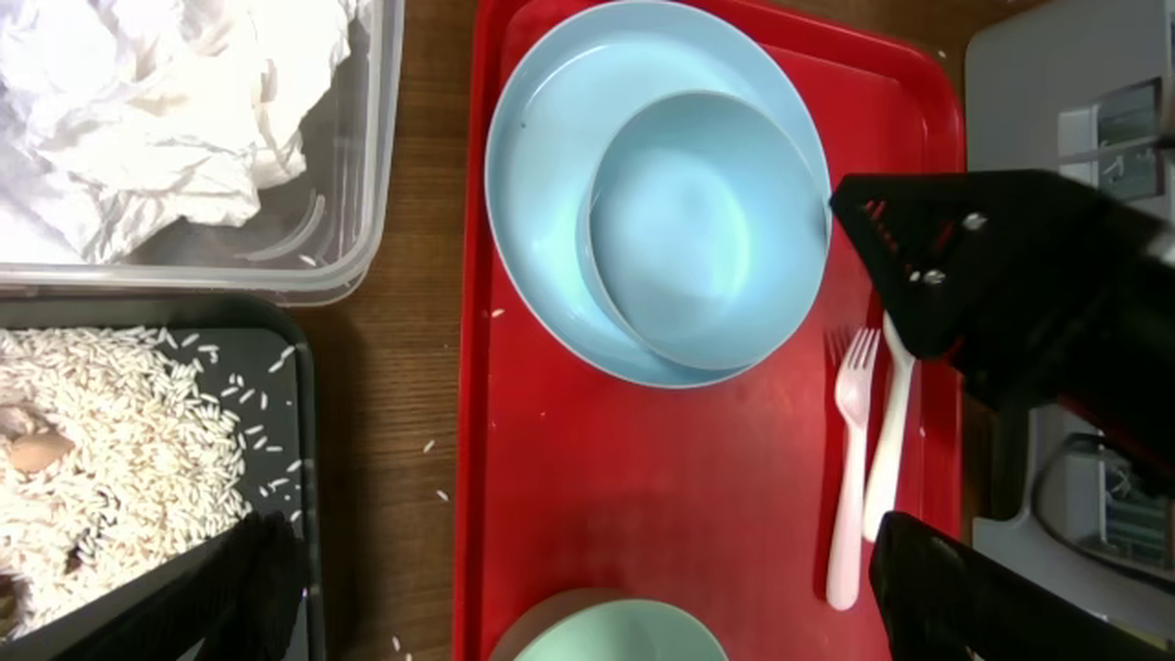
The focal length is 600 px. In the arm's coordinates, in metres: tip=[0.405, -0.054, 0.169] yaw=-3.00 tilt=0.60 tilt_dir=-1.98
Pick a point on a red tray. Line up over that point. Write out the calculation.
Red tray: pixel (650, 492)
Where the gripper would land: (448, 425)
Error right in the picture ≈ 0.100 m
Error up in the picture ≈ -0.036 m
Picture right, in the arm's axes = (cos(yaw), sin(yaw)) = (cos(-3.00), sin(-3.00)) = (-0.990, -0.141)
Picture up, in the arm's axes = (-sin(yaw), cos(yaw)) = (0.141, -0.990)
Move = error right × picture right + error up × picture up = 0.100 × (-0.990, -0.141) + (-0.036) × (0.141, -0.990) = (-0.104, 0.022) m
New position = tip + move = (0.405, -0.054) + (-0.104, 0.022) = (0.301, -0.032) m
Distance to move = √((-0.104)² + 0.022²) = 0.106 m
Lined up before the move (within 0.02 m)? 0.106 ≥ 0.02, so no
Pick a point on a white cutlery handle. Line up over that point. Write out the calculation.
White cutlery handle: pixel (887, 458)
Where the gripper would land: (448, 425)
Error right in the picture ≈ 0.246 m
Error up in the picture ≈ -0.025 m
Picture right, in the arm's axes = (cos(yaw), sin(yaw)) = (cos(-3.00), sin(-3.00)) = (-0.990, -0.141)
Picture up, in the arm's axes = (-sin(yaw), cos(yaw)) = (0.141, -0.990)
Move = error right × picture right + error up × picture up = 0.246 × (-0.990, -0.141) + (-0.025) × (0.141, -0.990) = (-0.247, -0.010) m
New position = tip + move = (0.405, -0.054) + (-0.247, -0.010) = (0.158, -0.064) m
Distance to move = √((-0.247)² + (-0.010)²) = 0.247 m
Lined up before the move (within 0.02 m)? 0.247 ≥ 0.02, so no
